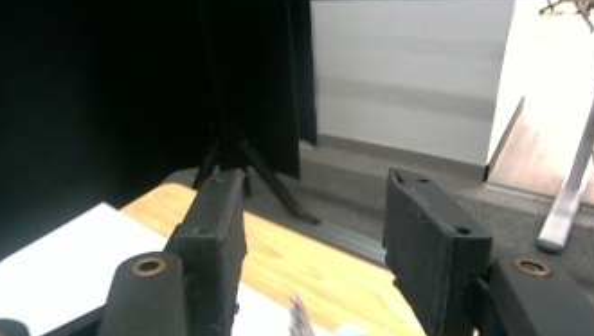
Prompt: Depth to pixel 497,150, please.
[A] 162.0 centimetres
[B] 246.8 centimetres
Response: [A] 162.0 centimetres

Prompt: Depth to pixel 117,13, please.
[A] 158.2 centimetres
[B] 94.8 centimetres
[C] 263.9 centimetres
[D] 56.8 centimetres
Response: [B] 94.8 centimetres

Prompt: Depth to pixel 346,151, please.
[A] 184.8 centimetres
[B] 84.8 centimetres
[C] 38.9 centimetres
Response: [A] 184.8 centimetres

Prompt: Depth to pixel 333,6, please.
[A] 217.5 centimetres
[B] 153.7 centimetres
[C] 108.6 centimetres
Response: [B] 153.7 centimetres

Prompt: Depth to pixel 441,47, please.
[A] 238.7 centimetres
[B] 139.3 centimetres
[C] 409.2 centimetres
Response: [B] 139.3 centimetres

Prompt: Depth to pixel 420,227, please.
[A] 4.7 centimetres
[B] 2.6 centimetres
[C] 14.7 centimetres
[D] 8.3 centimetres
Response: [D] 8.3 centimetres

